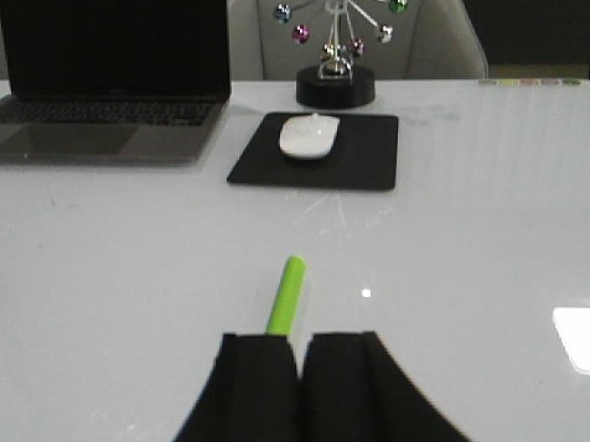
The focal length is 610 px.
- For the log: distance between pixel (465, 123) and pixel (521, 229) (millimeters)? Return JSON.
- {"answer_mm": 251}
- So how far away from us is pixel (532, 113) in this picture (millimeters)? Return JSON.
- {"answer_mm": 750}
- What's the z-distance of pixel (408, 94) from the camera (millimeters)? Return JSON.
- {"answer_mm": 821}
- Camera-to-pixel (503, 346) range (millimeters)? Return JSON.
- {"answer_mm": 384}
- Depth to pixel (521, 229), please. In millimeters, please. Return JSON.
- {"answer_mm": 508}
